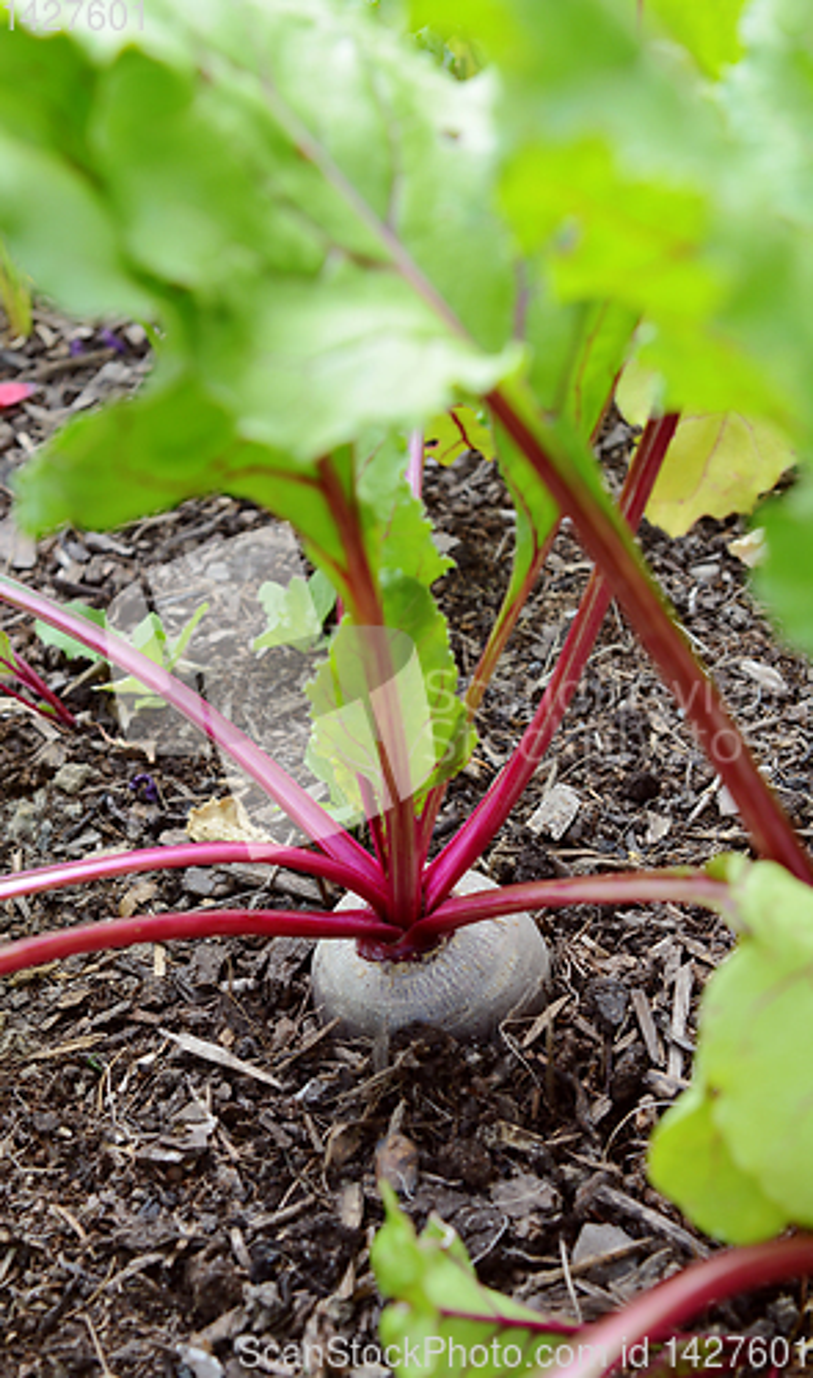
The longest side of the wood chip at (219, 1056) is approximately 40 millimetres.
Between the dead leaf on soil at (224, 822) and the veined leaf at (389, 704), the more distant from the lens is the dead leaf on soil.
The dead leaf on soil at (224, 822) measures 16 millimetres across.
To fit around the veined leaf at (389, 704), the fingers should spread 41 millimetres.
